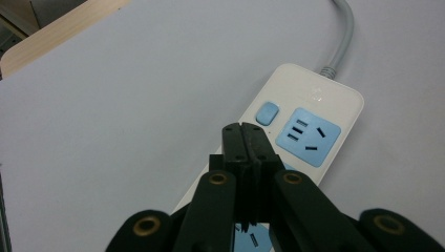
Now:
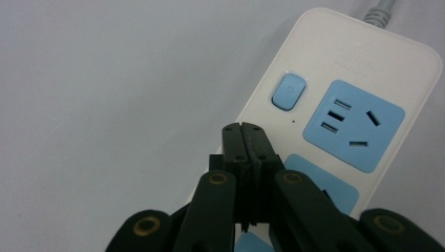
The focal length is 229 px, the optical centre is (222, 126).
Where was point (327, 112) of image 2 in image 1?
[292, 128]
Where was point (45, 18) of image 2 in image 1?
[98, 59]
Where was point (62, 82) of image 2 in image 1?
[105, 103]
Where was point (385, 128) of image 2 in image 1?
[328, 139]
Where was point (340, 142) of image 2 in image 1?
[299, 147]
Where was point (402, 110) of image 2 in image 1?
[339, 128]
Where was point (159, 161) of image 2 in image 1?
[172, 163]
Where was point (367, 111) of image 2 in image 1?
[317, 128]
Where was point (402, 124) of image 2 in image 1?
[339, 137]
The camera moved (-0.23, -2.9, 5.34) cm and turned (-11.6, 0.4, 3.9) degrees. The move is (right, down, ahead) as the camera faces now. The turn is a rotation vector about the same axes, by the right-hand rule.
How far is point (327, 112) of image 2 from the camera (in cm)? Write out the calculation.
Same point in image 1: (292, 128)
Lens distortion: small
Corrected for the turn = (292, 128) rotated by (11.6, -0.4, -3.9) degrees = (290, 76)
Parallax in x = 290 - 327 = -37 px
Pixels from centre = 290 - 222 = 68 px
Depth = (focal length * move right - pixels from centre * move ahead) / parallax = (229 * (-0.23) - 68 * 5.34) / (-37) = (-52.67 - 363.12) / (-37) = -415.79 / (-37) = 11.2 cm
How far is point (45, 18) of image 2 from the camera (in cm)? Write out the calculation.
Same point in image 1: (98, 59)
Lens distortion: small
Corrected for the turn = (98, 59) rotated by (11.6, -0.4, -3.9) degrees = (79, 14)
Parallax in x = 79 - 45 = 34 px
Pixels from centre = 79 - 222 = -143 px
Depth = (focal length * move right - pixels from centre * move ahead) / parallax = (229 * (-0.23) - (-143) * 5.34) / 34 = (-52.67 - (-763.62)) / 34 = 710.95 / 34 = 20.9 cm
